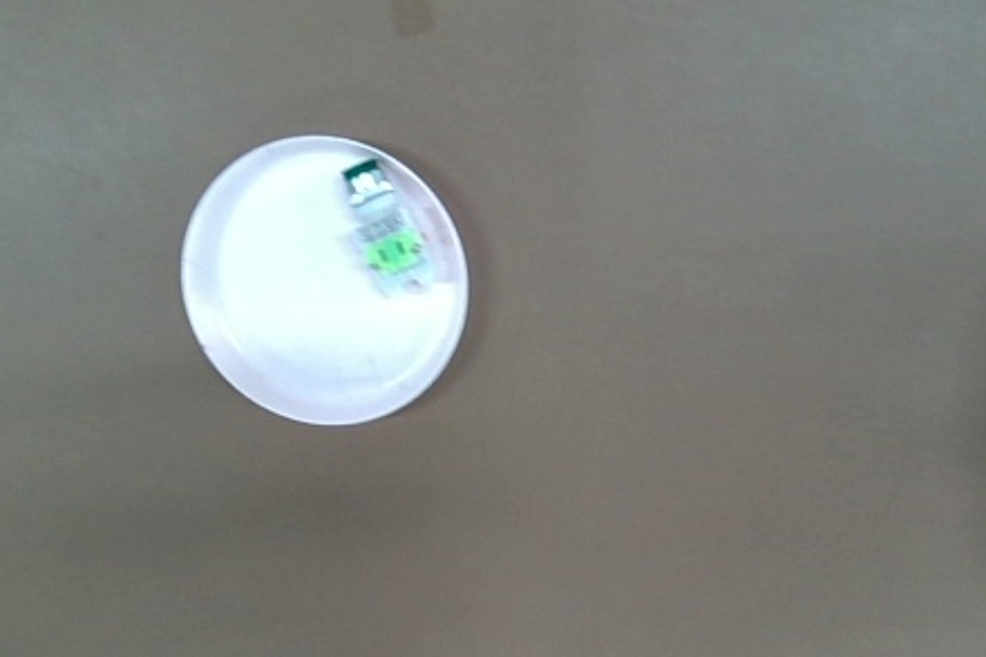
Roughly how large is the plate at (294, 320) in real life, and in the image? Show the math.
Physical size ≈ 18.4 cm
Edge pixels: (325, 137), (325, 423)
Size in the image = 423 − 137 = 286 px
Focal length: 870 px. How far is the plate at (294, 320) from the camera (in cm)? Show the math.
Depth = focal length × physical size ÷ size in the image = 870 × 18.4 ÷ 286 = 56.0 cm
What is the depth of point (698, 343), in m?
0.556
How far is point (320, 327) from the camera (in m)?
0.576
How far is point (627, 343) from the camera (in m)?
0.560
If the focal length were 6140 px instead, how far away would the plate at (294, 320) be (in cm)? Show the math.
Depth = focal length × physical size ÷ size in the image = 6140 × 18.4 ÷ 286 = 395.0 cm
